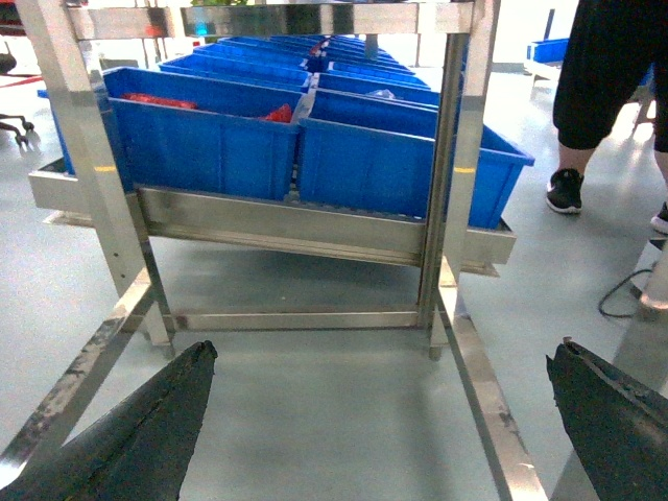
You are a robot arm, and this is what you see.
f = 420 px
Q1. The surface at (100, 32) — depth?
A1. 20.3 inches.

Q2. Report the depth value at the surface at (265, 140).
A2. 31.8 inches.

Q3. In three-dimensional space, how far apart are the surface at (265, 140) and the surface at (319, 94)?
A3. 14.0 inches.

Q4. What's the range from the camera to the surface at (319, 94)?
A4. 42.7 inches.

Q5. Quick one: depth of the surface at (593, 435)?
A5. 3.3 inches.

